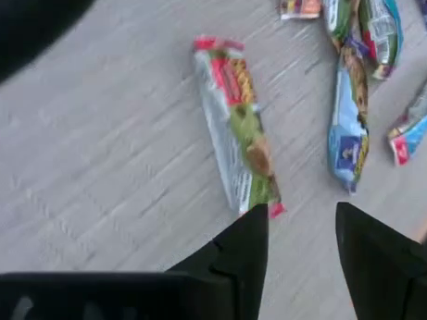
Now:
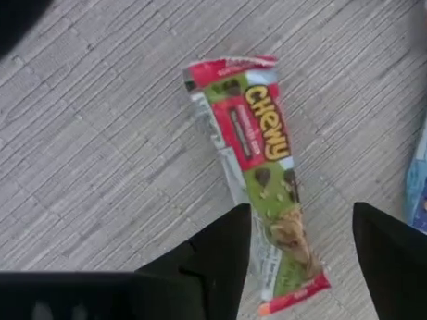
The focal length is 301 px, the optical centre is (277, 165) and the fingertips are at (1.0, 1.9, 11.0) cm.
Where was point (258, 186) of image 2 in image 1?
[238, 118]
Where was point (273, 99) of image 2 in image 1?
[245, 67]
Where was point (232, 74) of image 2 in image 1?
[220, 46]
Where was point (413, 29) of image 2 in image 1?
[321, 46]
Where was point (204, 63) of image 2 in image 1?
[203, 36]
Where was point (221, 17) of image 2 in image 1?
[209, 19]
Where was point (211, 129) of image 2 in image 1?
[206, 78]
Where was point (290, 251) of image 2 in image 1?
[259, 168]
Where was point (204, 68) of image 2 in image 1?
[205, 40]
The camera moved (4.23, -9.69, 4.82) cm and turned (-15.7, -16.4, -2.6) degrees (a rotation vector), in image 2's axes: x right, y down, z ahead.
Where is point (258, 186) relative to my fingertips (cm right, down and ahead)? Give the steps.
In image 1: (238, 118)
Lens distortion: small
With the camera's turn undone = (238, 118) rotated by (15.7, 16.4, 2.6) degrees = (330, 26)
Shift in y = 26 - 186 = -160 px
Pixels from centre = 26 - 165 = -139 px
Depth = (focal length * move down - pixels from centre * move ahead) / shift = (301 * (-9.69) - (-139) * 4.82) / (-160) = (-2916.69 - (-669.98)) / (-160) = -2246.71 / (-160) = 14.0 cm
Right of the camera = (x - centre x) * depth / focal length = (258 - 277) * 14.0 / 301 = -0.9 cm
Down from the camera = (y - centre y) * depth / focal length = (186 - 165) * 14.0 / 301 = 1.0 cm
Offset = (right, down, depth) - fingertips = (-0.9, 1.0, 14.0) - (1.0, 1.9, 11.0) = (-1.9, -0.9, 3.0) cm
Between the fingers? no
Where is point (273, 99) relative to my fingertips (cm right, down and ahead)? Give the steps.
In image 1: (245, 67)
Lens distortion: small
With the camera's turn undone = (245, 67) rotated by (15.7, 16.4, 2.6) degrees = (341, -38)
Shift in y = -38 - 99 = -137 px
Pixels from centre = -38 - 165 = -203 px
Depth = (focal length * move down - pixels from centre * move ahead) / shift = (301 * (-9.69) - (-203) * 4.82) / (-137) = (-2916.69 - (-978.46)) / (-137) = -1938.23 / (-137) = 14.1 cm
Right of the camera = (x - centre x) * depth / focal length = (273 - 277) * 14.1 / 301 = -0.2 cm
Down from the camera = (y - centre y) * depth / focal length = (99 - 165) * 14.1 / 301 = -3.1 cm
Offset = (right, down, depth) - fingertips = (-0.2, -3.1, 14.1) - (1.0, 1.9, 11.0) = (-1.2, -5.0, 3.1) cm
Between the fingers? no
